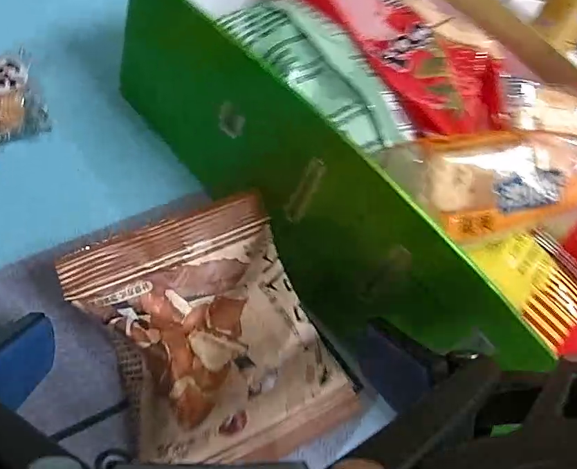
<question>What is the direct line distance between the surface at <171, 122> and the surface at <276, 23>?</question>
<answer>6 centimeters.</answer>
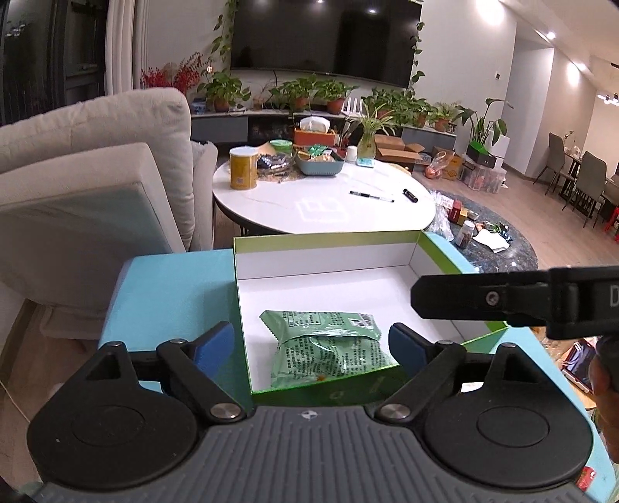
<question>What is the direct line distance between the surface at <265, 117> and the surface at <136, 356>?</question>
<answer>226 centimeters.</answer>
